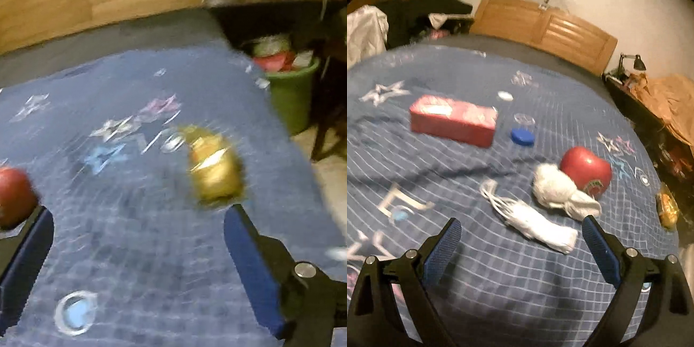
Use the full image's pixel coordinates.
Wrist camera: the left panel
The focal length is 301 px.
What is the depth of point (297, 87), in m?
1.10
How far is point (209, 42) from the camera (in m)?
0.96
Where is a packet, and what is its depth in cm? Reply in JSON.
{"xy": [213, 170], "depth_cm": 27.2}
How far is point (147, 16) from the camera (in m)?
1.75
